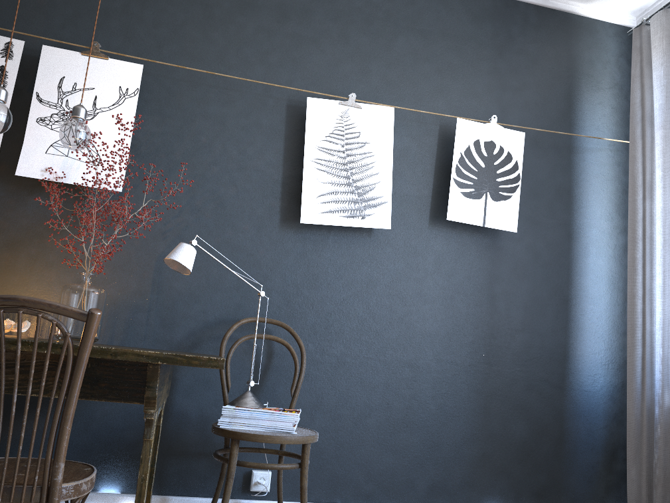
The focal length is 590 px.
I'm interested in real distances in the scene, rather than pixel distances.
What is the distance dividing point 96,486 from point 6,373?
1.14 metres

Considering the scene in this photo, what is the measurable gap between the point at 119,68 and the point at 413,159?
60.8 inches

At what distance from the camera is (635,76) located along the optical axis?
3.31 meters

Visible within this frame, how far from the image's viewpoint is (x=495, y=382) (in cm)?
309

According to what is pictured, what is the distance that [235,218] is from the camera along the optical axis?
115 inches

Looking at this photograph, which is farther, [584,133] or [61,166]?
[584,133]

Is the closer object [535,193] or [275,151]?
[275,151]

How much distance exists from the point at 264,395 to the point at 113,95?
160cm

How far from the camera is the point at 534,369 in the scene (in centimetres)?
315

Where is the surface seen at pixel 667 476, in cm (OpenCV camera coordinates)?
(156, 105, 275)

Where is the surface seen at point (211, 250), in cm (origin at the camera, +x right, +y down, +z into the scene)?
(-60, -1, 288)

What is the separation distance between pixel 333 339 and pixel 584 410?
1.44 metres

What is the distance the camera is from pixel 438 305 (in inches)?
121

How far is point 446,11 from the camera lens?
339cm

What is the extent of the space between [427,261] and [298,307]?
73cm

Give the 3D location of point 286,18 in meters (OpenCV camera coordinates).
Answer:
(-0.26, -1.24, 3.16)

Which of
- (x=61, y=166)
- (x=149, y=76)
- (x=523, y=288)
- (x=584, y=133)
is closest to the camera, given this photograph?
(x=61, y=166)

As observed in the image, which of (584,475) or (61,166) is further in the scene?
(584,475)

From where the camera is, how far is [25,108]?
9.17 feet

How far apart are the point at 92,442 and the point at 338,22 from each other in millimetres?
2443

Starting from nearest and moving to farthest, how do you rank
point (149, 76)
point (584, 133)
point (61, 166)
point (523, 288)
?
point (61, 166) < point (149, 76) < point (523, 288) < point (584, 133)

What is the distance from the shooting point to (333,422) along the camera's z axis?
2.87 m

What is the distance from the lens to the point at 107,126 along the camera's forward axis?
2.77 m
